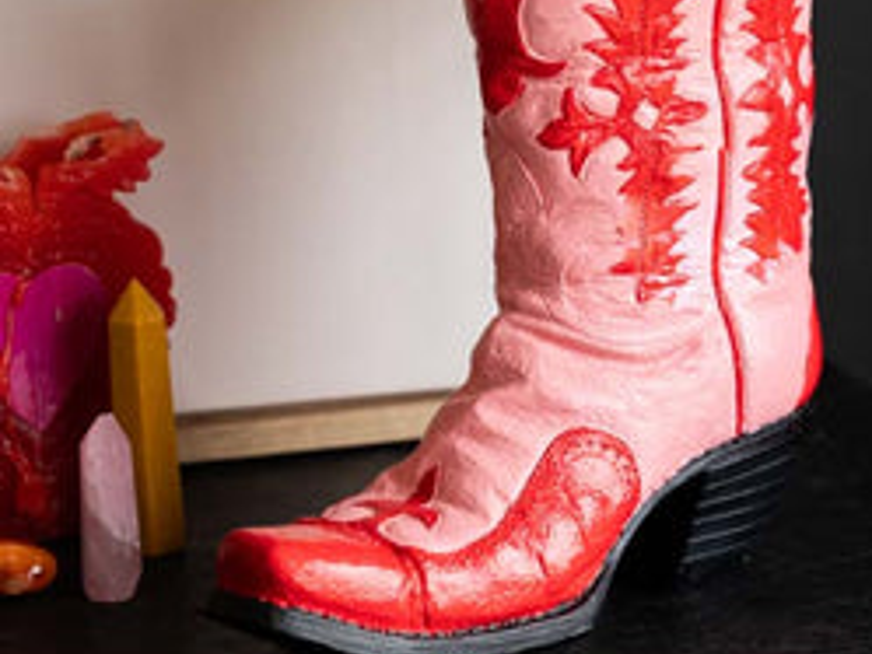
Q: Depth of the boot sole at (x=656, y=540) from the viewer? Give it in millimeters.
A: 940
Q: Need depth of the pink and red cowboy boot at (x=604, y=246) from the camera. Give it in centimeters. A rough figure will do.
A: 92
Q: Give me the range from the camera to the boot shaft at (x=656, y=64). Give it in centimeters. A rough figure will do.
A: 91
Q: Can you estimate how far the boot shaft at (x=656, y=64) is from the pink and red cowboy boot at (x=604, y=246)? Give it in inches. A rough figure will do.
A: 2
